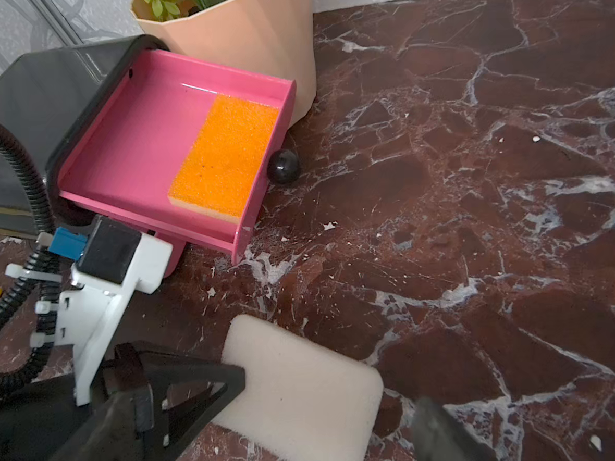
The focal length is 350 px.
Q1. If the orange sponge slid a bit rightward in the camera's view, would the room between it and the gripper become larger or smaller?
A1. smaller

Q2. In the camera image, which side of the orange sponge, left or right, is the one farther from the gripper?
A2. left

